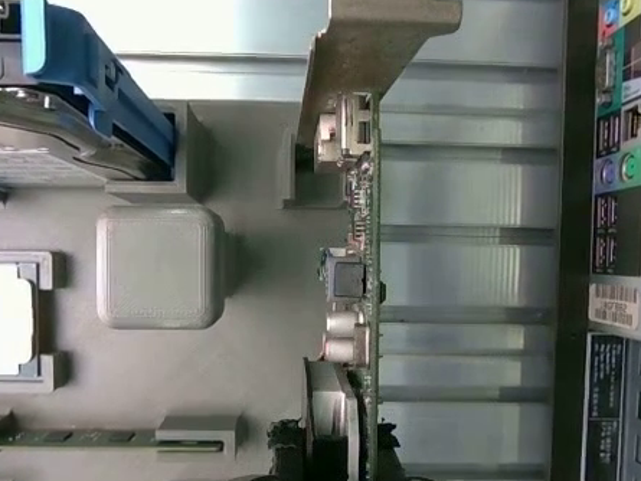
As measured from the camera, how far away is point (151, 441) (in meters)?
0.25

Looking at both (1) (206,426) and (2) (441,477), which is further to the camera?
(2) (441,477)

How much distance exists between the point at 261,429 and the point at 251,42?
0.615 feet

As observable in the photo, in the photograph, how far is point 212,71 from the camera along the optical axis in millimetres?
278

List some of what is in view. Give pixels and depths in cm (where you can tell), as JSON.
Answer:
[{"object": "tray", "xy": [251, 403], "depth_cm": 26.9}, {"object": "blue handle", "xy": [88, 71], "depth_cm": 12.6}, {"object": "gpu", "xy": [359, 242]}, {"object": "RAM stick", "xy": [74, 435], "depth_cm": 25.2}]

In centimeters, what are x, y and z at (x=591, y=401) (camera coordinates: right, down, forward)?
(12.8, 7.6, 26.7)

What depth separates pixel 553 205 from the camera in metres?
0.28

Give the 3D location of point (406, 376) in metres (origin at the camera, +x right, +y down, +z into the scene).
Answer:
(0.043, 0.068, 0.279)

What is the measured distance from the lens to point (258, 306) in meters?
0.27

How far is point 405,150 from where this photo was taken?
281mm

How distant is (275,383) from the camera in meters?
0.27

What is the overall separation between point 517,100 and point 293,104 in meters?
0.11

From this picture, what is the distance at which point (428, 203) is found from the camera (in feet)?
0.92

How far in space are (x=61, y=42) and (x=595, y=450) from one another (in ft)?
0.91

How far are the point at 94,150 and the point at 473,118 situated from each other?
184mm

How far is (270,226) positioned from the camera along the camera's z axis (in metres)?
0.27

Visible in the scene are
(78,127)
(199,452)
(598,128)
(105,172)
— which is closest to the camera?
(78,127)

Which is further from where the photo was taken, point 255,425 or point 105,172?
point 255,425
